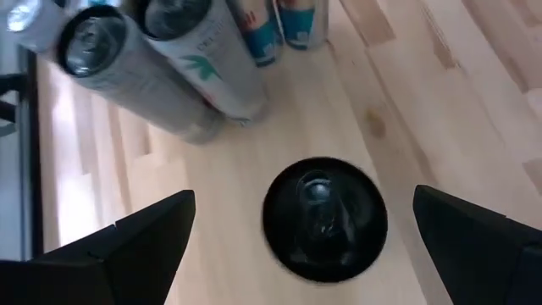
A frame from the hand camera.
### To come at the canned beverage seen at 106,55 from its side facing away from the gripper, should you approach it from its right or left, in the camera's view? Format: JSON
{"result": "left"}

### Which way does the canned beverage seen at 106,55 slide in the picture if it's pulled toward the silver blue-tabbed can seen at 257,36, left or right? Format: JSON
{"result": "right"}

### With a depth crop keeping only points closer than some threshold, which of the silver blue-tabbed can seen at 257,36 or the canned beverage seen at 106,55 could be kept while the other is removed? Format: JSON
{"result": "the canned beverage"}

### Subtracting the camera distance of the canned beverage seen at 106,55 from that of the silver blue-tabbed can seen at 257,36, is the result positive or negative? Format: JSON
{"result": "positive"}

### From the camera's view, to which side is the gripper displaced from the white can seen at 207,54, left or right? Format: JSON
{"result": "right"}

